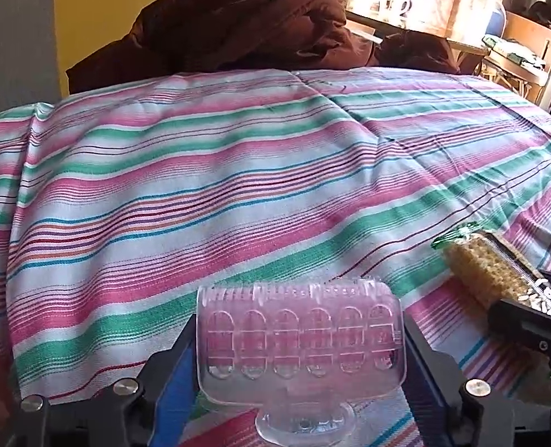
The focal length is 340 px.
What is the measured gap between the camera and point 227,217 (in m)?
0.201

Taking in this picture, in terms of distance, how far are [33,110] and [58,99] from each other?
552 mm

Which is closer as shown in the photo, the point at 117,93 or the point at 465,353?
the point at 465,353

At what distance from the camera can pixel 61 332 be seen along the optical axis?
0.418ft

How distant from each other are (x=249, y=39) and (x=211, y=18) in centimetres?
6.2

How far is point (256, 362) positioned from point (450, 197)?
21.9 centimetres

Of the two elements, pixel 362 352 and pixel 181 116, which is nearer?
pixel 362 352

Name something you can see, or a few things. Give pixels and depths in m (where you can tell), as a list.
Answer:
- striped cloth [224, 196]: 0.216 m
- clear plastic roller [299, 340]
- cracker packet [486, 271]: 0.156 m

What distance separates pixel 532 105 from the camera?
559mm

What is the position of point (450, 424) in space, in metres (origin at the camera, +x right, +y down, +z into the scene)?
(0.039, 0.046, 0.061)

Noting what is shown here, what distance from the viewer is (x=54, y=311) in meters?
0.134

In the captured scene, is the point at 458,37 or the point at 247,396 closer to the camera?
the point at 247,396

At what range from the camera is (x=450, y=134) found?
1.121ft

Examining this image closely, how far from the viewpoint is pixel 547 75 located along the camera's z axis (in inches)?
53.42

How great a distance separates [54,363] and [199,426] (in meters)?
0.069

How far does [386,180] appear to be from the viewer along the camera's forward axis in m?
0.246

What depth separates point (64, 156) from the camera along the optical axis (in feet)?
0.731

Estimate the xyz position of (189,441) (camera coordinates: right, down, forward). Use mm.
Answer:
(-33, 80, 105)
